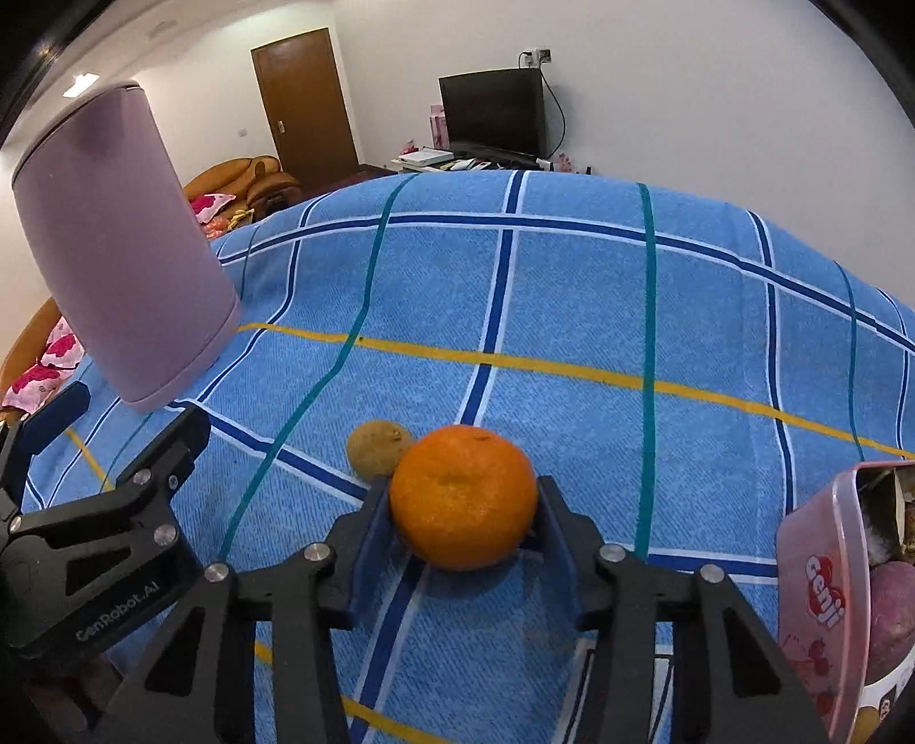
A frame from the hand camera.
- grip width for the orange near 465,497: 4.4 centimetres
- the kiwi near 378,455 to the orange near 465,497 dist: 4.3 centimetres
